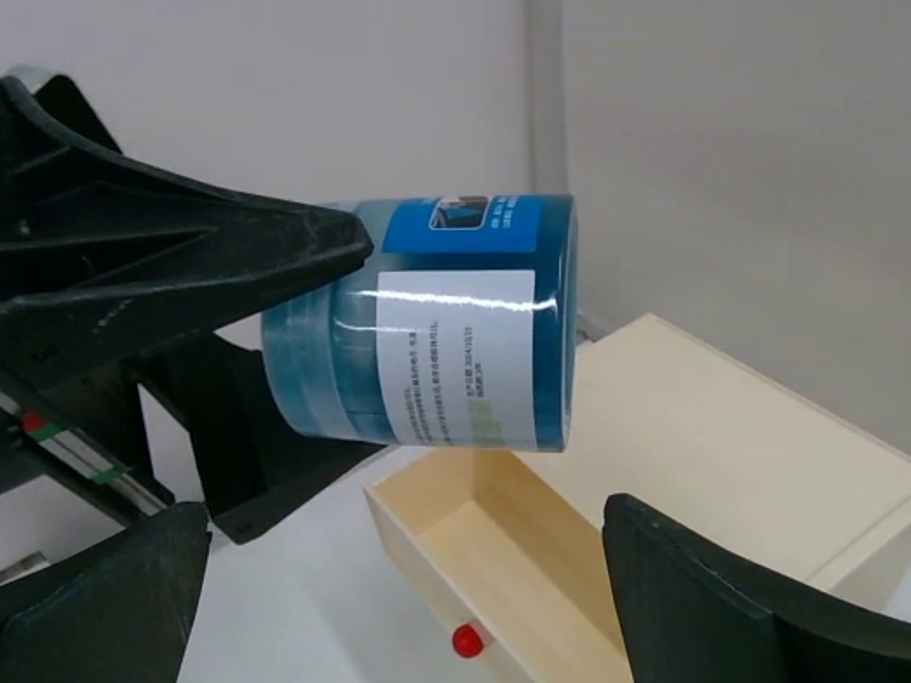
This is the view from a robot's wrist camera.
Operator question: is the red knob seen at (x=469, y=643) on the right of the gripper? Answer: Yes
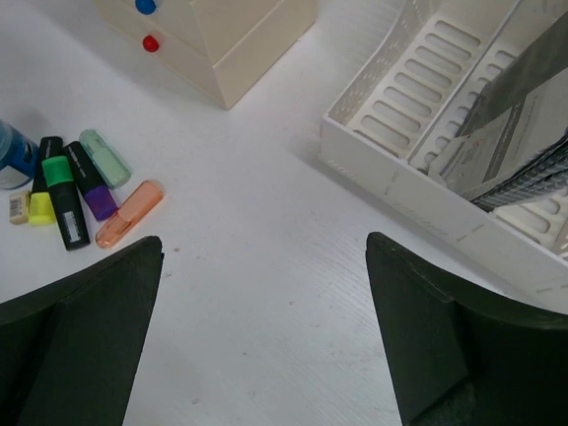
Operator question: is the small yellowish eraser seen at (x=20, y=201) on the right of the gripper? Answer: No
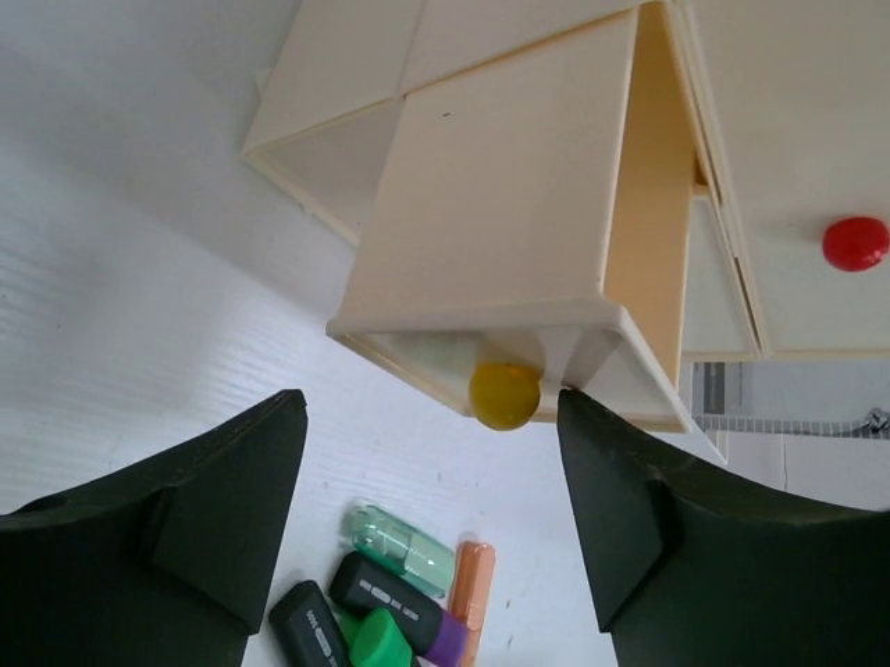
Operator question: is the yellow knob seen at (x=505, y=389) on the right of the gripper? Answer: Yes
